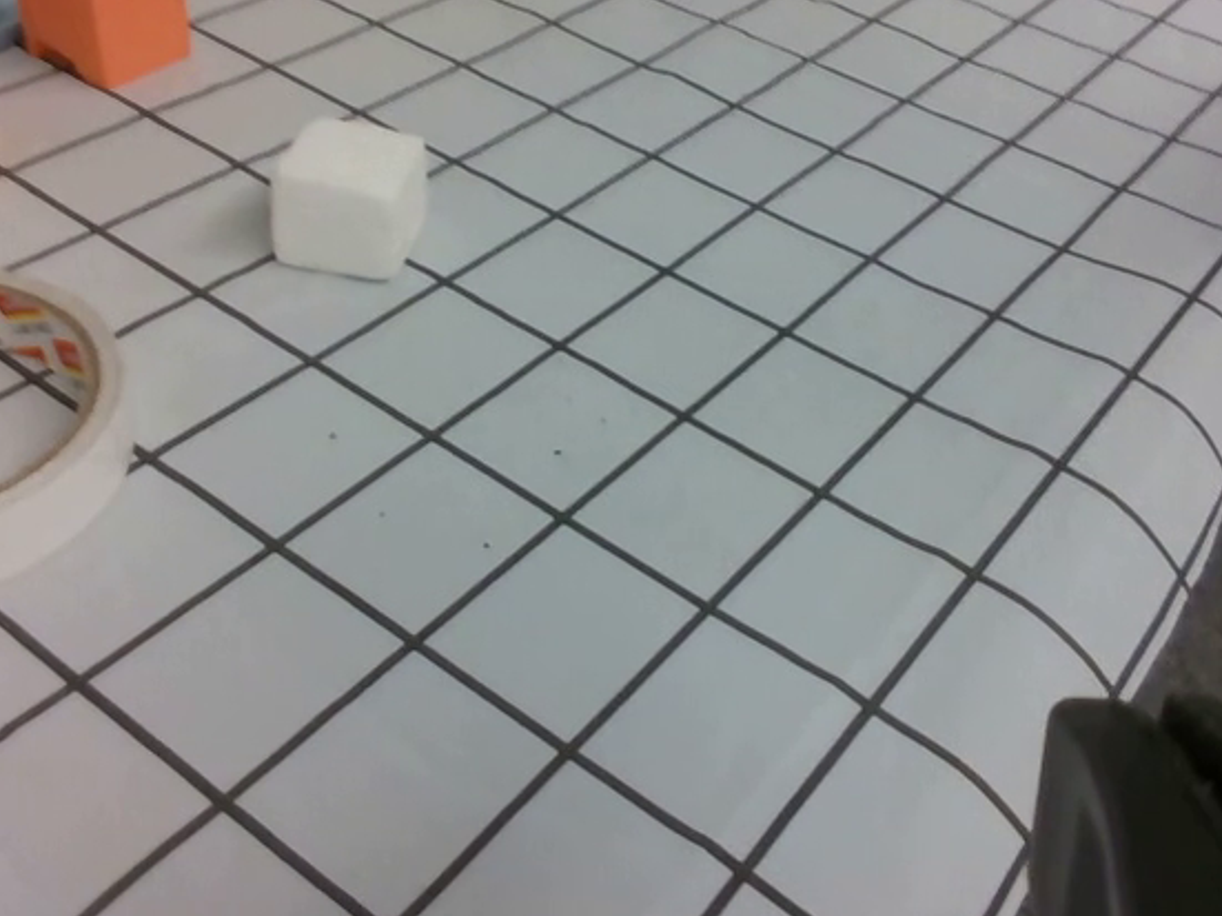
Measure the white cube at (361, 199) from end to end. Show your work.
Real size ≈ 4.3 cm
Edges: (272, 185), (423, 210)
Size in pixels = √((423 − 272)² + (210 − 185)²) = 153 px
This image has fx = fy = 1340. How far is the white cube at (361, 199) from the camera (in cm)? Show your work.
Depth = focal length × real size ÷ size in pixels = 1340 × 4.3 ÷ 153 = 37.7 cm
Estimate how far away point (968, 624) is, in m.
0.299
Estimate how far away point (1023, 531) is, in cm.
32.5
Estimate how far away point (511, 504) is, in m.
0.313
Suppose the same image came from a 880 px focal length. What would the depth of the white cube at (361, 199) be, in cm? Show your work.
Depth = focal length × real size ÷ size in pixels = 880 × 4.3 ÷ 153 = 24.7 cm
